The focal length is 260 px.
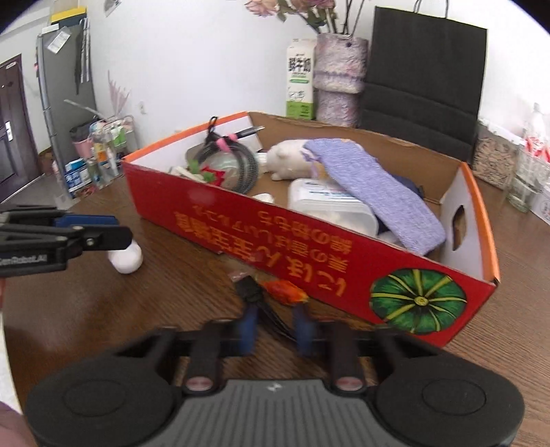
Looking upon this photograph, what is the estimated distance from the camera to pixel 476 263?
12.7 cm

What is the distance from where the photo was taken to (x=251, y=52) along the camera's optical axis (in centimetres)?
67.8

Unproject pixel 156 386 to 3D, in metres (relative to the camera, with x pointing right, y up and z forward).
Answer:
(-0.029, -0.034, 0.051)

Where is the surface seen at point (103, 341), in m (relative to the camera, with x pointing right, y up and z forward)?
(-0.128, -0.069, 0.150)

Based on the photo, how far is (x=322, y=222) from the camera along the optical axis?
134 millimetres

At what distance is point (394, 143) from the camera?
0.921 ft

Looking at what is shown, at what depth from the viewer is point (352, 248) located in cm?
13.4

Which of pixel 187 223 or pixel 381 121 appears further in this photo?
pixel 381 121

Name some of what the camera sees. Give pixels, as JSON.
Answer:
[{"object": "orange-red tie", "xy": [285, 292]}]

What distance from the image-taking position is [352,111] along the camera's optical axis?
1.755 ft

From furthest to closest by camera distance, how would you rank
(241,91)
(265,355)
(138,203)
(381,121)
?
1. (241,91)
2. (381,121)
3. (138,203)
4. (265,355)

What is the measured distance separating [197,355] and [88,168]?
2540 mm

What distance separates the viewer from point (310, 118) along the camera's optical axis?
611 millimetres

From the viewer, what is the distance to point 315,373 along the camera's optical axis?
141 millimetres

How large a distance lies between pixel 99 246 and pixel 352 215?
0.599 ft

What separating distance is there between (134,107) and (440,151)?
1.71 m

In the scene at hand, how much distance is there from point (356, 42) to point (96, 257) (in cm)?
62.0

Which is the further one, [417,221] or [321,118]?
[321,118]
